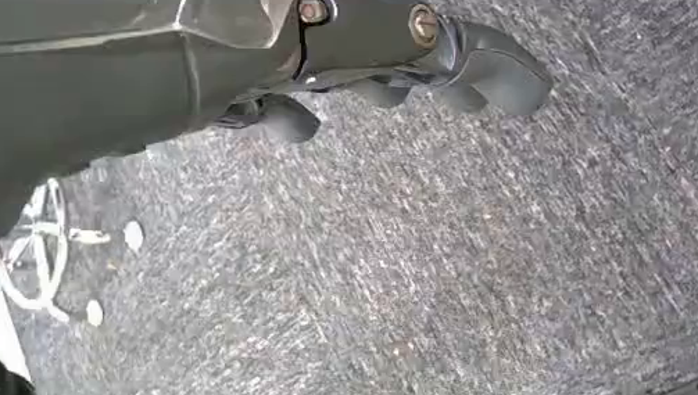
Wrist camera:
**Question:** Tell me which of point <93, 240> and point <697, 21> sits nearer to the lens.
**Answer:** Point <697, 21>

**Question:** I want to know how far point <89, 211> is from the camera.
**Answer:** ~111.7 cm

**Question:** Which of these is closer to the viewer: point <143, 334> or point <569, 233>?
**Answer:** Point <569, 233>

**Question:** What's the length of the vector from point <143, 334> to point <569, 233>?
**Answer:** ~75.7 cm

**Question:** which one closer to camera, point <157, 306> or point <246, 139>?
**Answer:** Point <246, 139>

